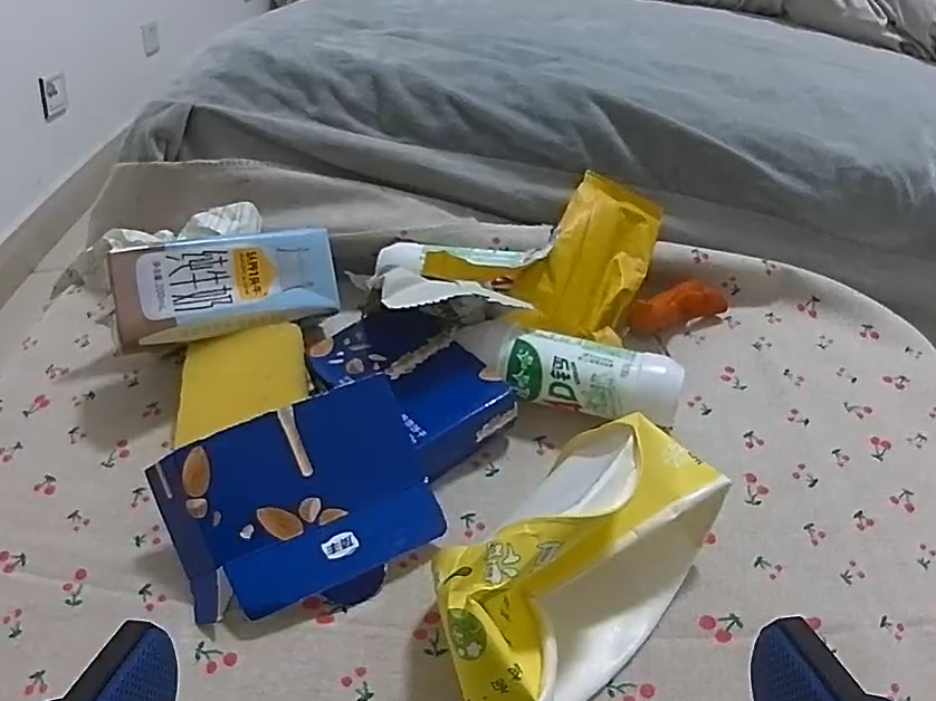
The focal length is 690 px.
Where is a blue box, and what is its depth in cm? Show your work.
Pixel: (286, 508)
Endpoints: (178, 554), (420, 465)
Apparent span = √((420 − 178)² + (554 − 465)²) = 258 px
True span ≈ 10.1 cm
Distance from the camera = focal length × true span ÷ apparent span = 690 × 10.1 ÷ 258 = 27.0 cm
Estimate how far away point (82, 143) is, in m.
1.164
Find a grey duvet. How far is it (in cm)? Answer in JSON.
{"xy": [492, 119], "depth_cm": 37.8}
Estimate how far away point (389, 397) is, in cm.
26.8
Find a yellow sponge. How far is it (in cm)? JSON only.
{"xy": [255, 372], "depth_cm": 29.8}
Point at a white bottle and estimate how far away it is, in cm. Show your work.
Pixel: (565, 372)
Endpoints: (468, 350), (679, 397)
Apparent span = √((679 − 468)² + (397 − 350)²) = 216 px
True span ≈ 9.7 cm
Distance from the camera = focal length × true span ÷ apparent span = 690 × 9.7 ÷ 216 = 31.0 cm
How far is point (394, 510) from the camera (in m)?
0.262
